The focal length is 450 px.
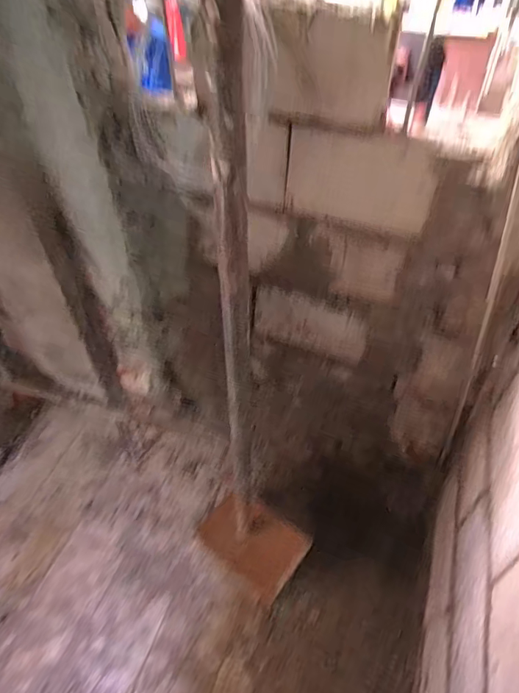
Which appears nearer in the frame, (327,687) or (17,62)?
(17,62)

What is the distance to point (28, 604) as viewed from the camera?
1328mm

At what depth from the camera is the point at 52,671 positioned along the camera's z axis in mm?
1195

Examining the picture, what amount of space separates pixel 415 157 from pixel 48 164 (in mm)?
953

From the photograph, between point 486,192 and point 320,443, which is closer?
point 486,192

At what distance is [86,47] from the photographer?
39.12 inches

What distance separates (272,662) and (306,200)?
123.8 cm

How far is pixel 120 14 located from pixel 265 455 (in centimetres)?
131.9

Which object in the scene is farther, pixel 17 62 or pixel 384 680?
pixel 384 680

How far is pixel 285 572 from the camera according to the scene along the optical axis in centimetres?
130.9

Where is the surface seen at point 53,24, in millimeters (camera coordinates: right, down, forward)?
(-428, -668, 924)

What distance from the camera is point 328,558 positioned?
4.425ft

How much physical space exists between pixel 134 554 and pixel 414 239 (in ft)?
4.074

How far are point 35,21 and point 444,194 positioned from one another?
91.8 centimetres

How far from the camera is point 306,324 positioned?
1.327 meters

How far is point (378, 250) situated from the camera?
43.15 inches

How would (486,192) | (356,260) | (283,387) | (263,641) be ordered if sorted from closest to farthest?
(486,192) < (356,260) < (263,641) < (283,387)

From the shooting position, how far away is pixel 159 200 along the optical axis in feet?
3.872

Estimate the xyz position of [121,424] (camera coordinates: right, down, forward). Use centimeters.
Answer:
(-53.1, 29.9, 171.5)

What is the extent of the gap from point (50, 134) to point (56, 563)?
4.174 ft

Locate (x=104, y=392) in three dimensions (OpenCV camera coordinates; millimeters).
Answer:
(-605, 179, 1731)

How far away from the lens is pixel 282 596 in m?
1.310

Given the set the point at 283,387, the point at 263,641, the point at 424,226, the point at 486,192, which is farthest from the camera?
the point at 283,387
